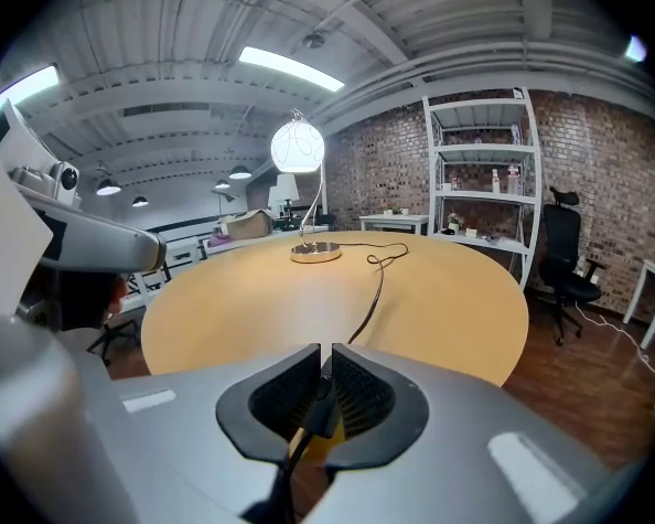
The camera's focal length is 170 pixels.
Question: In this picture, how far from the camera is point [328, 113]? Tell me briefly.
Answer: Somewhere near 2.28 m.

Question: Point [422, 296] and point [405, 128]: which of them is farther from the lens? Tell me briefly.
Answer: The farther one is point [405, 128].

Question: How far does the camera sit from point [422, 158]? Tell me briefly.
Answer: About 1.82 m.

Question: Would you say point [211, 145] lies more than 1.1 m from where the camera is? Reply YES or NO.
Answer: YES

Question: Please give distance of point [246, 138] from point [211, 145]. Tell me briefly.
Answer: They're about 0.87 m apart.

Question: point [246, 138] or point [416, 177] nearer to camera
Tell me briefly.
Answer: Point [416, 177], by the look of it.

